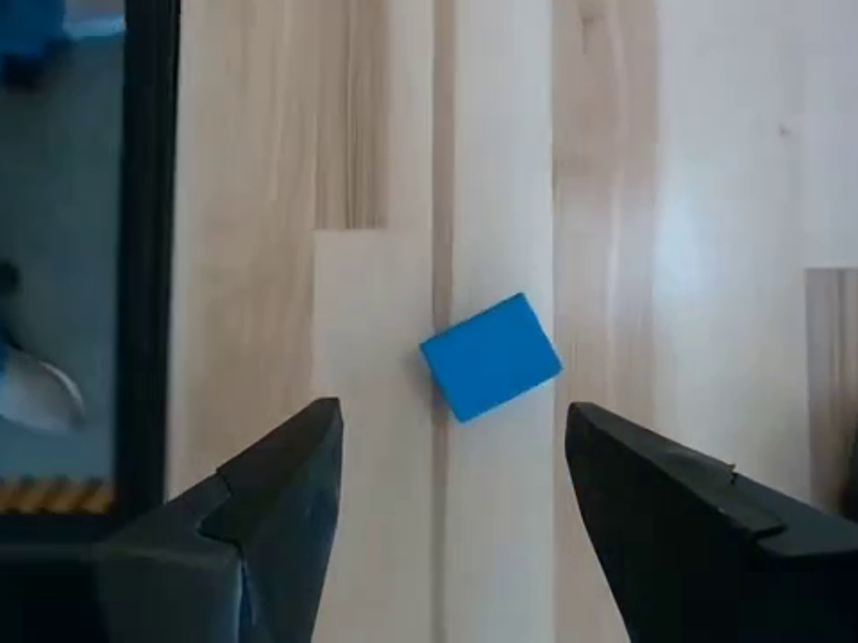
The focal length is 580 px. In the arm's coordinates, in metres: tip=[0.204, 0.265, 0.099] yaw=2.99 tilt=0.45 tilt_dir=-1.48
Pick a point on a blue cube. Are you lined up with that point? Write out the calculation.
Blue cube: pixel (490, 358)
Spot straight below the gripper: (463, 401)
Error right in the picture ≈ 0.009 m
Error up in the picture ≈ 0.014 m
Picture right, in the arm's axes = (cos(yaw), sin(yaw)) = (cos(2.99), sin(2.99)) = (-0.989, 0.151)
Picture up, in the arm's axes = (-sin(yaw), cos(yaw)) = (-0.151, -0.989)
Move = error right * picture right + error up * picture up = 0.009 * (-0.989, 0.151) + 0.014 * (-0.151, -0.989) = (-0.011, -0.012) m
Goal = tip + move = (0.204, 0.265) + (-0.011, -0.012) = (0.193, 0.253) m
Length of the move = sqrt((-0.011)^2 + (-0.012)^2) = 0.016 m
Lined up (within 0.02 m)? 0.016 < 0.02, so yes
